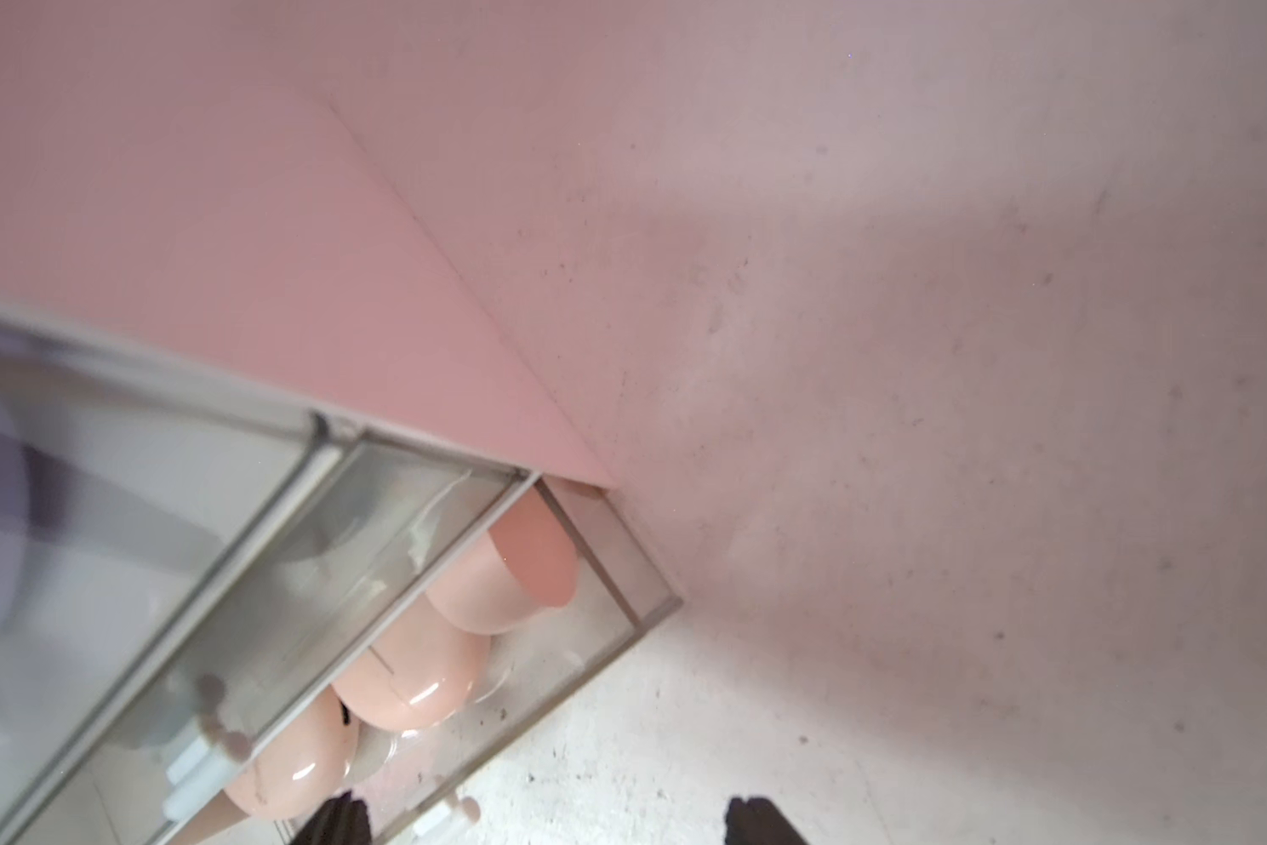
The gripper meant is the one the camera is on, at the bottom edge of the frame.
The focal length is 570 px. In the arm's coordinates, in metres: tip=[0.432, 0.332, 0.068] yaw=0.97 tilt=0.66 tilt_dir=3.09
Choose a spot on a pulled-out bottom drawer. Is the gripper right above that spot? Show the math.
Pulled-out bottom drawer: pixel (568, 688)
Going straight down, the gripper lands at: (645, 741)
Gap right in the picture ≈ -0.021 m
Gap up in the picture ≈ 0.011 m
Picture right, in the arm's axes = (cos(yaw), sin(yaw)) = (cos(0.97), sin(0.97)) = (0.565, 0.825)
Picture up, in the arm's axes = (-sin(yaw), cos(yaw)) = (-0.825, 0.565)
Move = gap right · picture right + gap up · picture up = -0.021 · (0.565, 0.825) + 0.011 · (-0.825, 0.565) = (-0.021, -0.011) m
Goal = tip + move = (0.432, 0.332) + (-0.021, -0.011) = (0.411, 0.321) m
Distance to move = √((-0.021)² + (-0.011)²) = 0.024 m
Lined up (within 0.02 m)? 0.024 ≥ 0.02, so no
